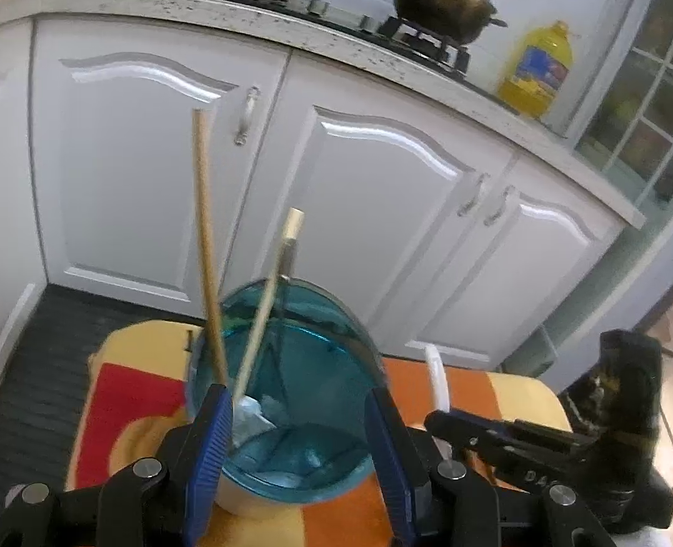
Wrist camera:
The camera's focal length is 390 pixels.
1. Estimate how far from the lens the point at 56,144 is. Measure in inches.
Around 21.9 inches.
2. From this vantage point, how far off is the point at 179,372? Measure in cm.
Somewhere near 31.2 centimeters.
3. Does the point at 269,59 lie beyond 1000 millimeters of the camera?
no
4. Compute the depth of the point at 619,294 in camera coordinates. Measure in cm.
Approximately 83.1 centimeters.
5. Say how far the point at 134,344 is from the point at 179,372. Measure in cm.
Around 5.1 centimeters, point to point.
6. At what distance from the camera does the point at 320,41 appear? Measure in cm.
About 49.9 centimeters.
